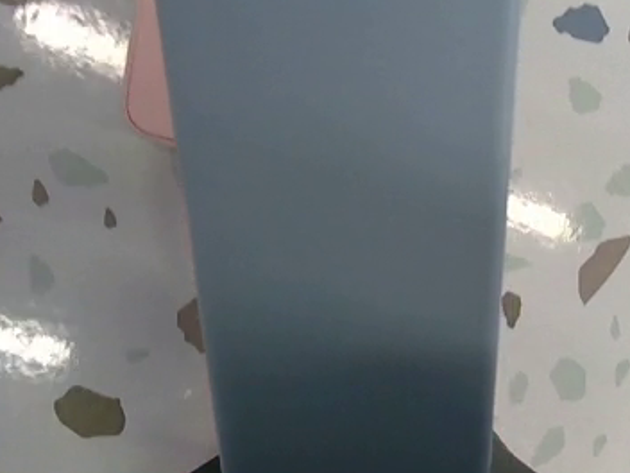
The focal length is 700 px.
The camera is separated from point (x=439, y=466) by 6.4 cm.
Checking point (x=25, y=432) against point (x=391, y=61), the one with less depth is point (x=391, y=61).
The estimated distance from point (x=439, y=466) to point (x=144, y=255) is 14.6 cm.
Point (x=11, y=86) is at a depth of 18.5 cm.
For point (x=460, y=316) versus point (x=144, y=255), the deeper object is point (x=144, y=255).
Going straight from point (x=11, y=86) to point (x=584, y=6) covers 16.3 cm.
